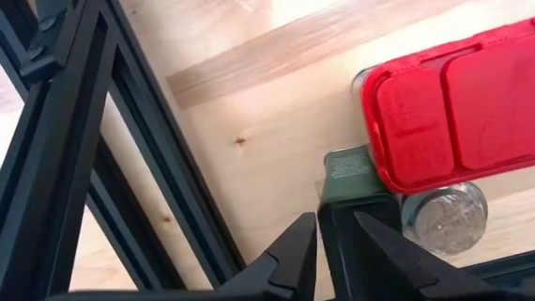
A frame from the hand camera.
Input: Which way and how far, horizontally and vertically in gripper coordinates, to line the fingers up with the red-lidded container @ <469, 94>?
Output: Right: 4.5 centimeters, up: 4.5 centimeters.
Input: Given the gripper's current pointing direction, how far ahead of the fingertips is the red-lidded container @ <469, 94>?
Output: Approximately 0.6 centimeters.
